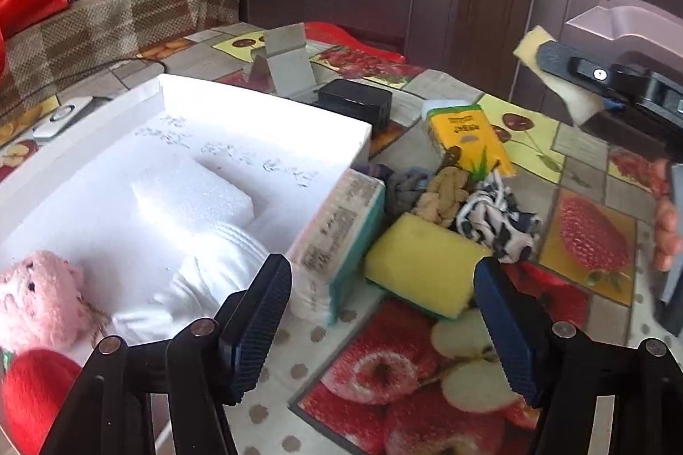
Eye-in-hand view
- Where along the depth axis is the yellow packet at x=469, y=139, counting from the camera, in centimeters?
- 25.2 cm from the camera.
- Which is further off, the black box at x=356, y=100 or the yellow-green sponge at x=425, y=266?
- The black box is the farther one.
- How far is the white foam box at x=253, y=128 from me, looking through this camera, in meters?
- Around 0.285 m.
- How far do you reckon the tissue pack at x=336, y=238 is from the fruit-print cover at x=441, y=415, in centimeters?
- I get 10.2 cm.
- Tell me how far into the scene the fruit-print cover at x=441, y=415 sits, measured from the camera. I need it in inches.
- 5.2 in.
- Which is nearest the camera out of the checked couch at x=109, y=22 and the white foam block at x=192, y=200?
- The white foam block is closer to the camera.
